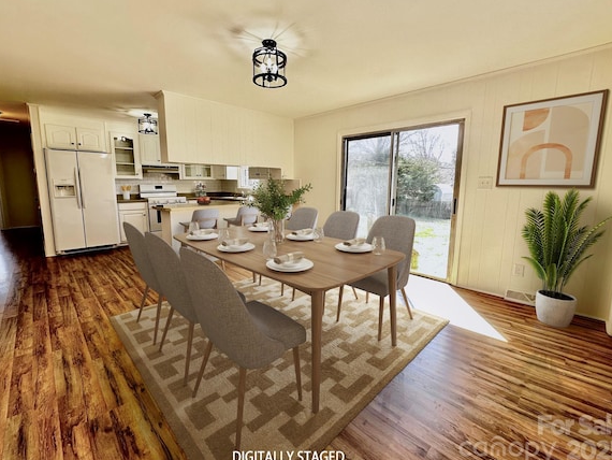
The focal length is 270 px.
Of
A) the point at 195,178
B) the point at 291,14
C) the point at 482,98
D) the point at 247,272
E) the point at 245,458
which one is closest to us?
the point at 245,458

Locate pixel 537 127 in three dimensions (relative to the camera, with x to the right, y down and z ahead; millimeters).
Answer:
(2264, -1009, 2648)

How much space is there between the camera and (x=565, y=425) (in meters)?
1.49

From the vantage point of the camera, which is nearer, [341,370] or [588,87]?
[341,370]

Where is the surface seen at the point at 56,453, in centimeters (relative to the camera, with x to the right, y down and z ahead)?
(-117, 104, 132)

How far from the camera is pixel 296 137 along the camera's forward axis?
16.7 feet

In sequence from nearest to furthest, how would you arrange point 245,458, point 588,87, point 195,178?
point 245,458
point 588,87
point 195,178

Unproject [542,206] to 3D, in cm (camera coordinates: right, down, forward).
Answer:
(233, -23, 270)

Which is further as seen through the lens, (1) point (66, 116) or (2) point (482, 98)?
(1) point (66, 116)

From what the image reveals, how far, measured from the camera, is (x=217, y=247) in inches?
83.8

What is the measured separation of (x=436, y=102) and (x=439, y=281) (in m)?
2.23

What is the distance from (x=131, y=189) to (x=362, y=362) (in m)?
5.69

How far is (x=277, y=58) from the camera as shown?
2115mm

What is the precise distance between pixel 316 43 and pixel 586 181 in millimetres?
2696

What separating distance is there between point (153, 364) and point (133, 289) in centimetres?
164

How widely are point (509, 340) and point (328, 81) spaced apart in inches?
120

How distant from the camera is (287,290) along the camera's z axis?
3.22 m

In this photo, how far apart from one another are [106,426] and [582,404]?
2.63 metres

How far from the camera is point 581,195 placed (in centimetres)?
251

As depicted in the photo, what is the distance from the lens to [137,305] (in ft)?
9.28

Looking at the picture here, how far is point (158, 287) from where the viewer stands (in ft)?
6.56

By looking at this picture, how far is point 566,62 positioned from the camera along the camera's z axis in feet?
8.03

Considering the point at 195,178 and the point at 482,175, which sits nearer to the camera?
the point at 482,175
